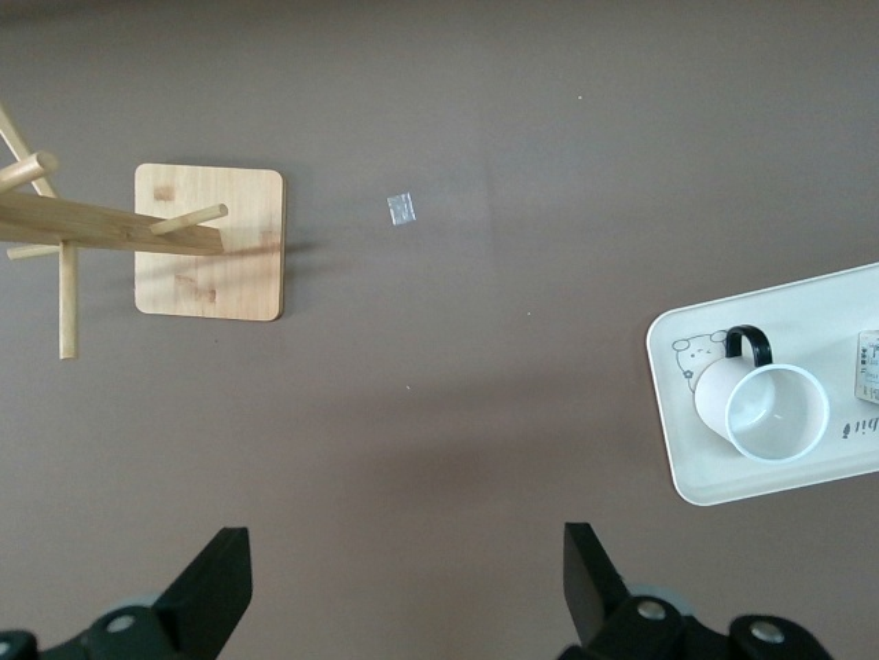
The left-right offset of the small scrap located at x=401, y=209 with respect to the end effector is 35 mm to the left.
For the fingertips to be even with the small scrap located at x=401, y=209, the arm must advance 416 mm.
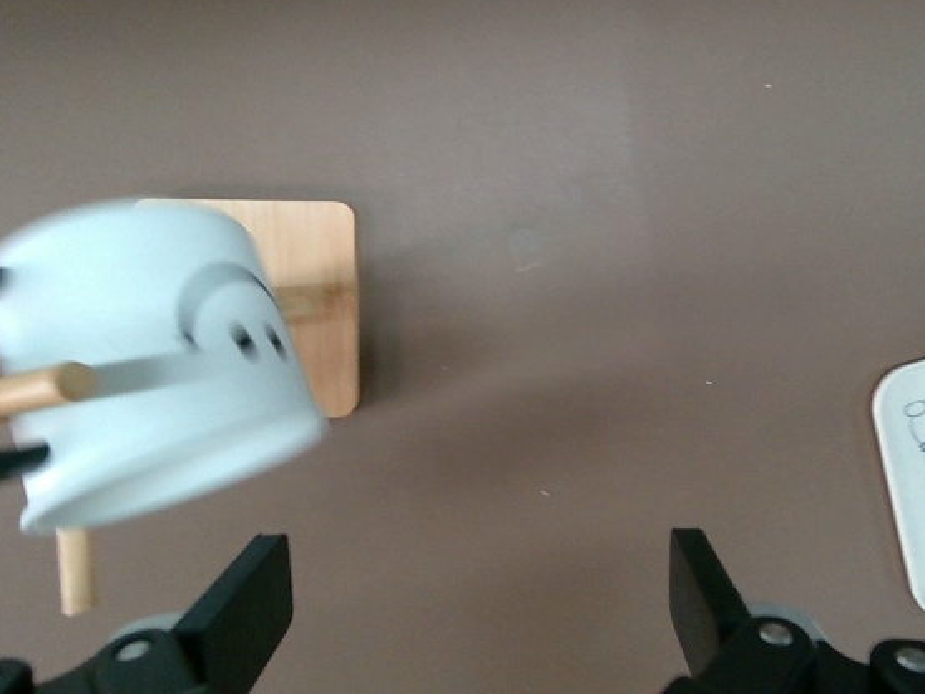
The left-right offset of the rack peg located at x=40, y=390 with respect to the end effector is 115 mm to the left.
